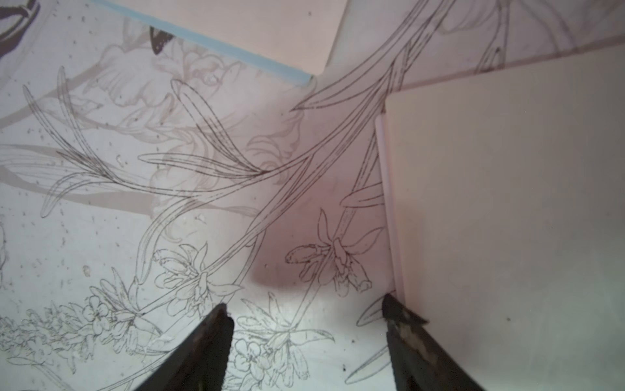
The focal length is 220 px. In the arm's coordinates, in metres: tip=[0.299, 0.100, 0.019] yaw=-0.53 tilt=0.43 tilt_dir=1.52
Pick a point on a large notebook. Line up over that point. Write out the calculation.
Large notebook: pixel (504, 148)
Going straight down, the gripper lands at: (313, 301)
Gap right in the image ≈ 0.074 m
Gap up in the image ≈ 0.067 m
Image right, in the arm's axes = (cos(yaw), sin(yaw)) = (cos(-0.53), sin(-0.53)) = (0.863, -0.506)
Image up, in the arm's axes = (-sin(yaw), cos(yaw)) = (0.506, 0.863)
Move = gap right × image right + gap up × image up = 0.074 × (0.863, -0.506) + 0.067 × (0.506, 0.863) = (0.098, 0.020) m
New position = tip + move = (0.299, 0.100) + (0.098, 0.020) = (0.397, 0.120) m
Distance to move = √(0.098² + 0.020²) = 0.100 m
Lined up already (within 0.02 m)? 0.100 ≥ 0.02, so no
